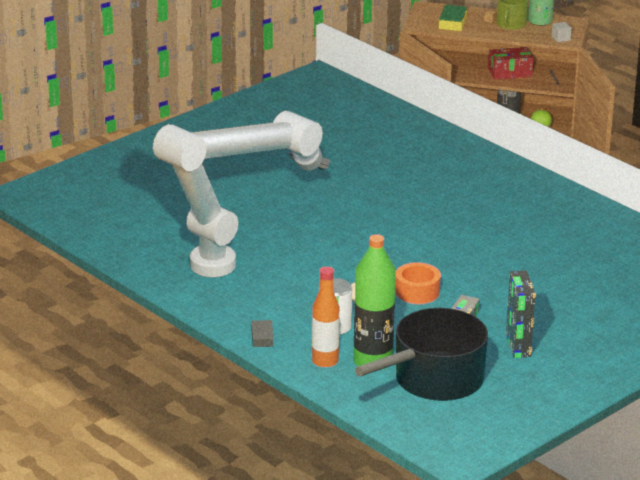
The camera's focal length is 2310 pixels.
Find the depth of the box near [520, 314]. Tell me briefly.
Somewhere near 5.1 m.

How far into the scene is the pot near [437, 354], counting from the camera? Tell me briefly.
5.1 m, roughly.

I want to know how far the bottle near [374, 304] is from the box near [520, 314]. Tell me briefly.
They're about 0.3 m apart.

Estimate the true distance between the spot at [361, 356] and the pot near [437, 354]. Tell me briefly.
It's about 0.2 m.

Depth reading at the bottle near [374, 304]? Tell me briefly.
Close to 5.0 m.

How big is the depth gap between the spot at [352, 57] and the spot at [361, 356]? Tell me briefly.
1.3 m behind.

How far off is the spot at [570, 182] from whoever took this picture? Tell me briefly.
5.8 m or so.

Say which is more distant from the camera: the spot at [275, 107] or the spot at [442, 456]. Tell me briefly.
Farther: the spot at [275, 107]

